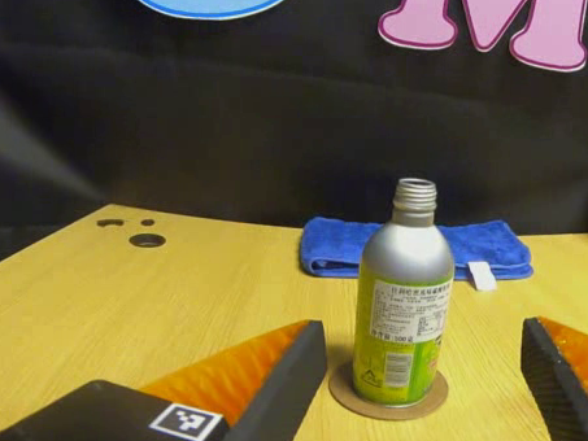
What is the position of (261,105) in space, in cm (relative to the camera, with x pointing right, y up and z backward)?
(-5.1, 17.9, -57.6)

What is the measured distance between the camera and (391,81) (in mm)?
544

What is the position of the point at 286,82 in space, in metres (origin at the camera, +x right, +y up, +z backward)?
(-0.018, 0.213, -0.557)

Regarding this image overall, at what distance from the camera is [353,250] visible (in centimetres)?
54.0

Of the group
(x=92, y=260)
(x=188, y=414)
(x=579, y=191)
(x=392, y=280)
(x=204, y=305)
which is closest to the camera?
(x=188, y=414)

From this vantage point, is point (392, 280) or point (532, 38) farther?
point (532, 38)

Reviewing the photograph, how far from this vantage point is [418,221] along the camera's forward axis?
0.790 ft

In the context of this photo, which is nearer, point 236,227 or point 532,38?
point 532,38

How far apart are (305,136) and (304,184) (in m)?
0.082

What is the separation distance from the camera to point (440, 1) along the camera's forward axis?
0.474 metres

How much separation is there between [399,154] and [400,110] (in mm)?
75

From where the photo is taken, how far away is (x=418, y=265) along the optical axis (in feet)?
0.778

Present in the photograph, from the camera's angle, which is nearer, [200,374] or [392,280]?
[200,374]

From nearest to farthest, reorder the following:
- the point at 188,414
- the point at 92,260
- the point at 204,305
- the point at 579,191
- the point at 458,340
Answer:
1. the point at 188,414
2. the point at 458,340
3. the point at 204,305
4. the point at 92,260
5. the point at 579,191

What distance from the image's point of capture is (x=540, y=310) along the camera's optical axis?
41.8 centimetres

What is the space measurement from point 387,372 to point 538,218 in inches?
20.67

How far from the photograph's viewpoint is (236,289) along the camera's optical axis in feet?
1.602

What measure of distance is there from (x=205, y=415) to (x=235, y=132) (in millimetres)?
545

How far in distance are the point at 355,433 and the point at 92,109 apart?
0.604 metres

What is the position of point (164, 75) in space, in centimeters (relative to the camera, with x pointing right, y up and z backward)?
(-20.5, 22.2, -56.8)

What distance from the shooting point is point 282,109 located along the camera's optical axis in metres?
0.577

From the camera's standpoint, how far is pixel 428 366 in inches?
10.66

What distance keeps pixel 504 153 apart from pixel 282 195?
13.91 inches
